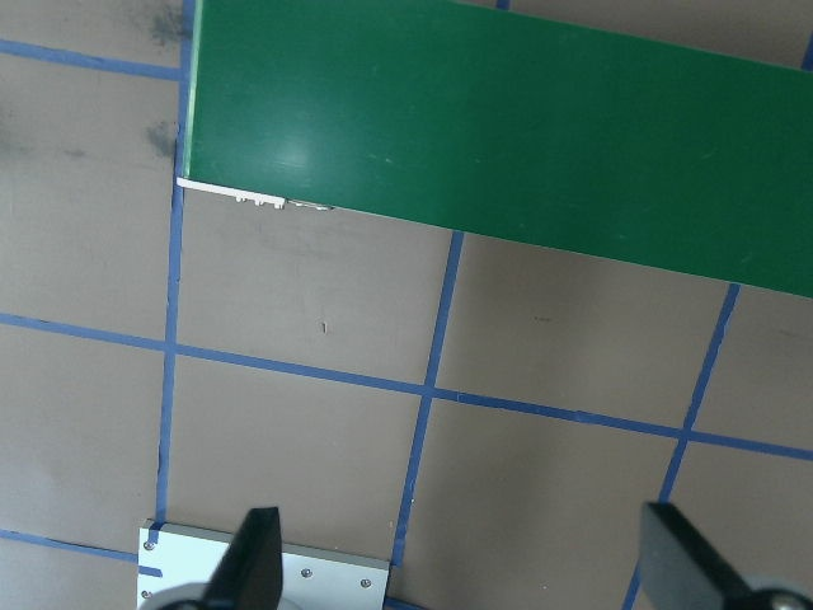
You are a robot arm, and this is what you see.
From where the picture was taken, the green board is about 40.9cm away.
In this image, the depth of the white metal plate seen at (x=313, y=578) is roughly 58.4cm.
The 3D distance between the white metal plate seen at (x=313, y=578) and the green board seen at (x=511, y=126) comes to 46.6cm.
